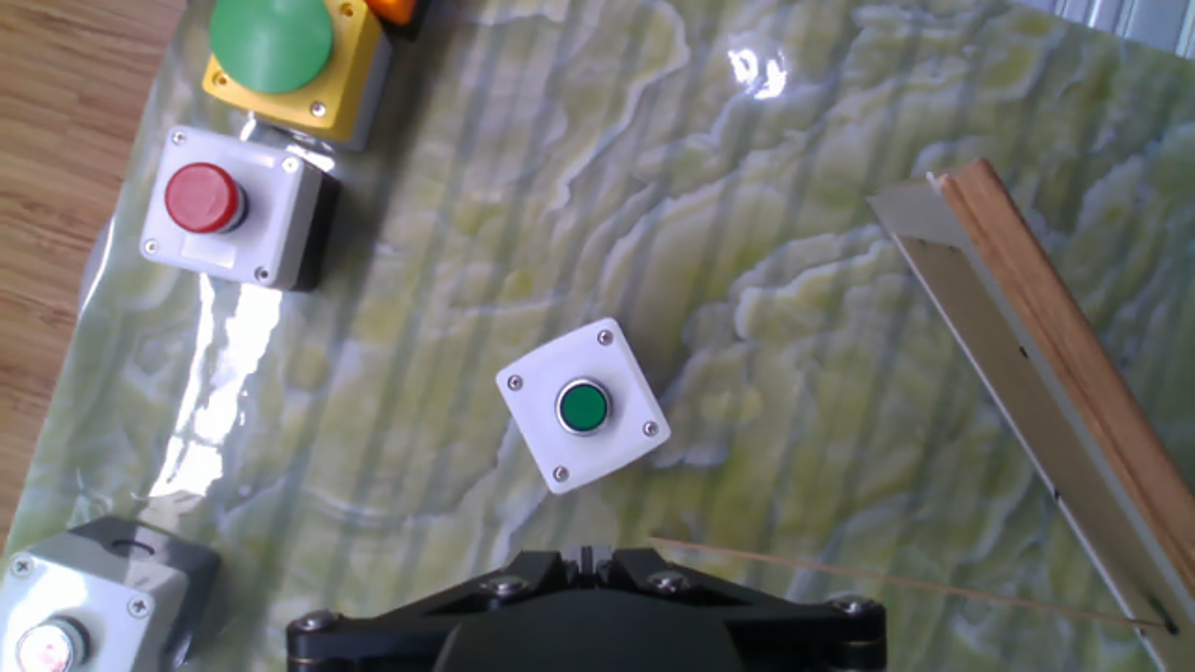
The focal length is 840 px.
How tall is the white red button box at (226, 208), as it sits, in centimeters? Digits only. 9.1
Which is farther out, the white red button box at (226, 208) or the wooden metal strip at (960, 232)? white red button box
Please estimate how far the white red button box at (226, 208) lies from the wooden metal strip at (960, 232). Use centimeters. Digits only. 33.1
